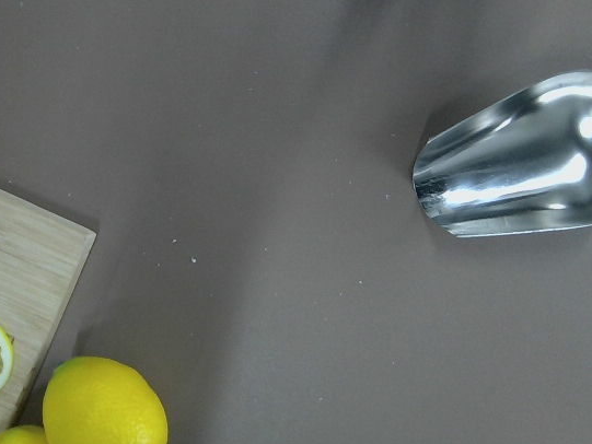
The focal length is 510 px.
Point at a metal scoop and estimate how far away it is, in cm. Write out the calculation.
Location: (542, 161)
Endpoints: (520, 91), (532, 231)
Span in pixels = √((532 − 520)² + (231 − 91)²) = 141 px
Physical span ≈ 9.4 cm
Distance = focal length × physical span / span in pixels = 510 × 9.4 / 141 = 34.0 cm
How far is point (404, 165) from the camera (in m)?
0.353
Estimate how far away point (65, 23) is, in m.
0.357
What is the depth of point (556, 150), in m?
0.330
